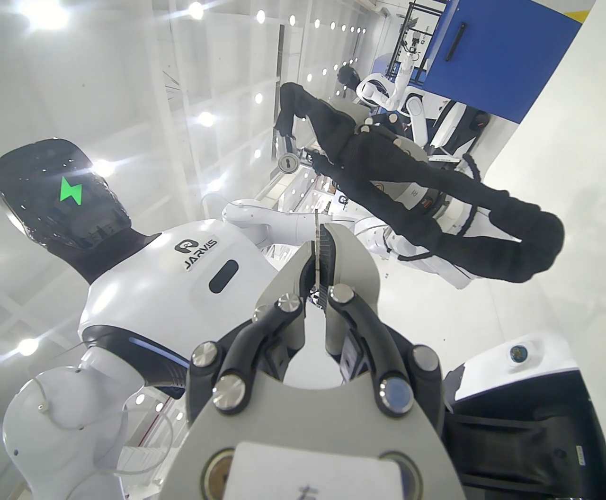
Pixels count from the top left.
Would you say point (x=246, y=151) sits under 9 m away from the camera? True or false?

true

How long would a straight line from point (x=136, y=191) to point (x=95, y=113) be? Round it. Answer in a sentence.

A straight line from point (x=136, y=191) to point (x=95, y=113) would be 1.1 m long.

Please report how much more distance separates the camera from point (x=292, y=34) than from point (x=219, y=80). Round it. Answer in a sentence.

The difference in camera distance, point (x=292, y=34) minus point (x=219, y=80), is 0.8 m.

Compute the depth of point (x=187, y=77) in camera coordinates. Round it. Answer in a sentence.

Along the camera's viewing axis, point (x=187, y=77) is 3.2 m out.

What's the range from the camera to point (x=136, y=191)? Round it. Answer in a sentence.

From where the picture was taken, point (x=136, y=191) is about 3.1 m away.

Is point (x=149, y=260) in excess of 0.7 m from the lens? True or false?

false

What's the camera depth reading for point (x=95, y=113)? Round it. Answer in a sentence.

Point (x=95, y=113) appears at a camera distance of 2.4 m.

